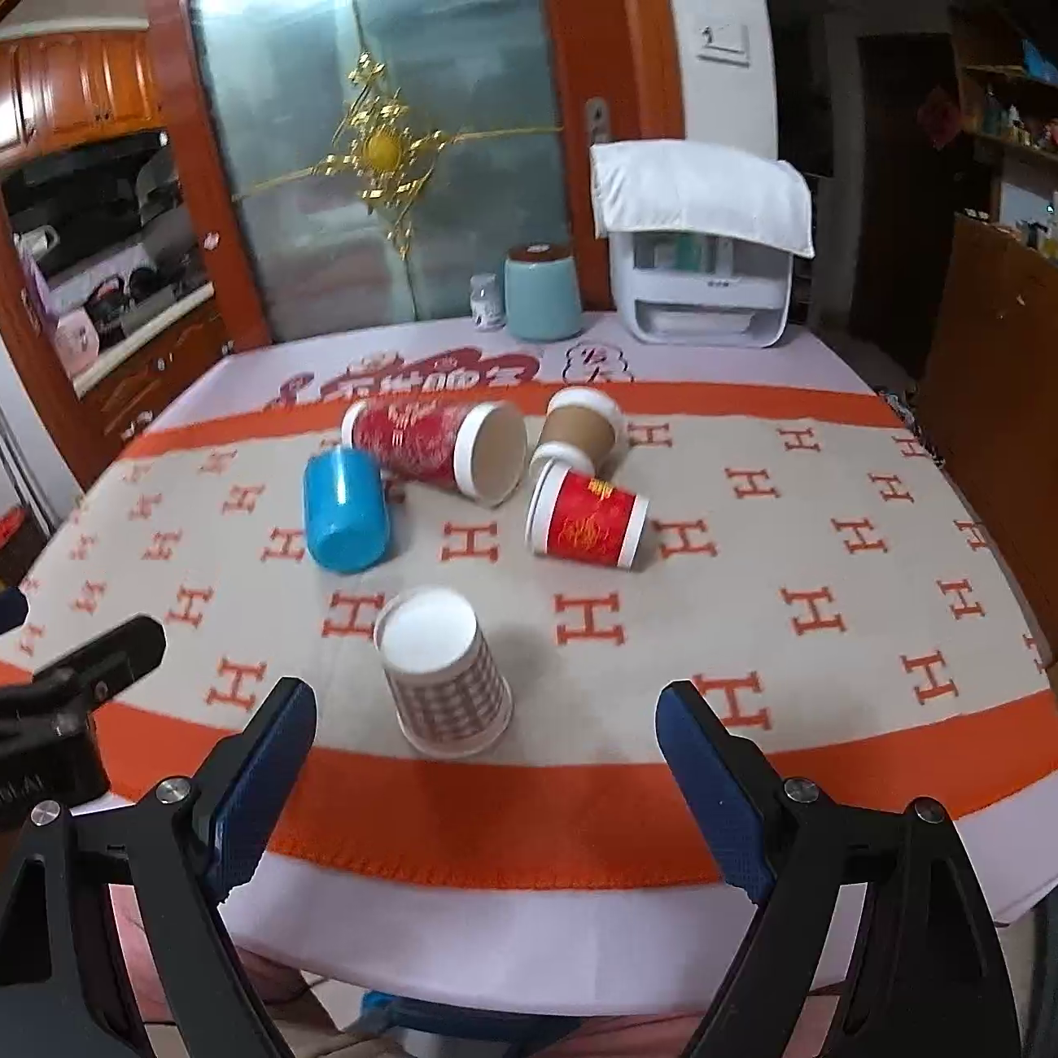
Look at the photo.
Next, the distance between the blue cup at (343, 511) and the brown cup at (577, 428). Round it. around 20 centimetres
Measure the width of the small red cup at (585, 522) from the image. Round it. around 8 centimetres
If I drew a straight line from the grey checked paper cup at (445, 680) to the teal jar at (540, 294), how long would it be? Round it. around 59 centimetres
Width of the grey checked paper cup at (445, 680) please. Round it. around 6 centimetres
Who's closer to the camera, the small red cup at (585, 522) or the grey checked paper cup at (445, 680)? the grey checked paper cup
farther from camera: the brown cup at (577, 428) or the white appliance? the white appliance
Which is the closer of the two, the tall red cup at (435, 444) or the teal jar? the tall red cup
